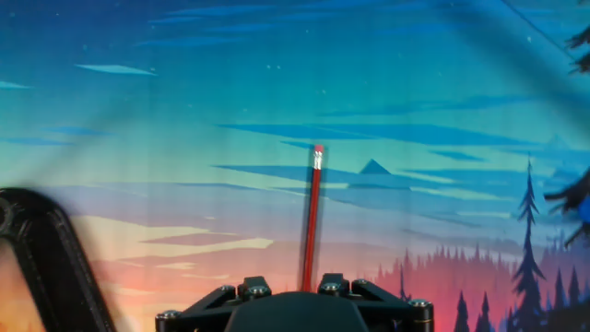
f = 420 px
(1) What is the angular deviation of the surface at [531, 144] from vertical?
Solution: 90 degrees
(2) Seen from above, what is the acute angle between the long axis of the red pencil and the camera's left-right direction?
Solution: 85 degrees
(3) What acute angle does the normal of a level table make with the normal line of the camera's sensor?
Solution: 2 degrees
